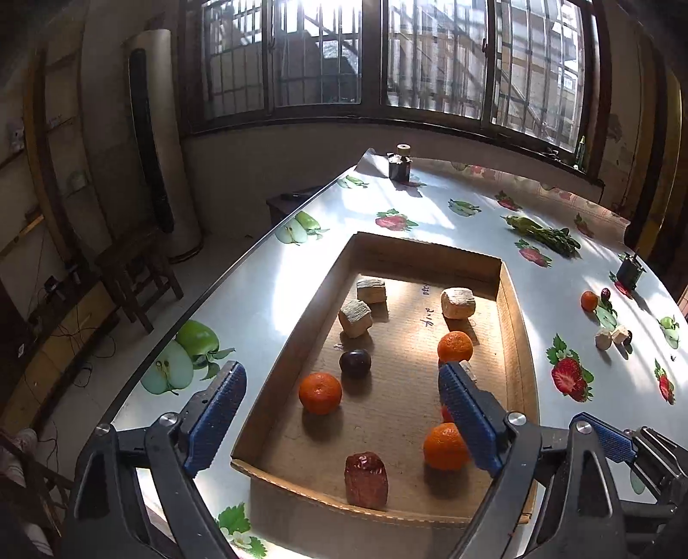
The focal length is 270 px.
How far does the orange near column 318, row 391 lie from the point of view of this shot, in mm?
184 millimetres.
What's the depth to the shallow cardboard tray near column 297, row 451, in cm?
17 centimetres.
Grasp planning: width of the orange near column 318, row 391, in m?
0.03 metres.
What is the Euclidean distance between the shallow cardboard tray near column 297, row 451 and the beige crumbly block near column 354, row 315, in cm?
13 centimetres.
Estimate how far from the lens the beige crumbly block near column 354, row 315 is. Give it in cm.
24 centimetres.
